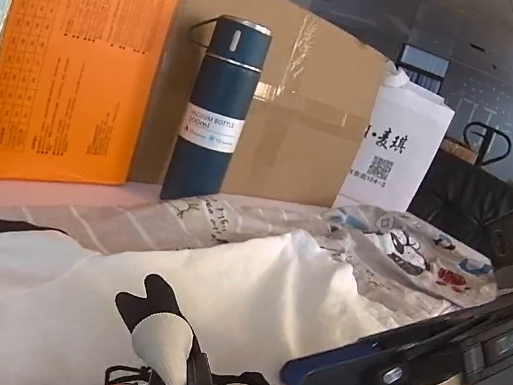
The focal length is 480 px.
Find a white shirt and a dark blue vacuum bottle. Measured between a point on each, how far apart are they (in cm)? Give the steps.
White shirt: at (31, 295), depth ~ 25.2 cm
Dark blue vacuum bottle: at (216, 110), depth ~ 48.6 cm
Gap across the image ~ 20.7 cm
Depth gap = 48.6 - 25.2 = 23.4 cm
Straight-line distance = sqrt(gap across the image**2 + depth gap**2) = sqrt(20.7**2 + 23.4**2) = 31.2 cm
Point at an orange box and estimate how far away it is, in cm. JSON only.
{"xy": [82, 65], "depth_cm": 44.6}
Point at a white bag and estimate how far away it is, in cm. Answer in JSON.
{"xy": [402, 148], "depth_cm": 83.4}
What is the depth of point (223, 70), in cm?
47.0
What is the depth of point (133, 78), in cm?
48.4
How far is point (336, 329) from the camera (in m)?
0.344
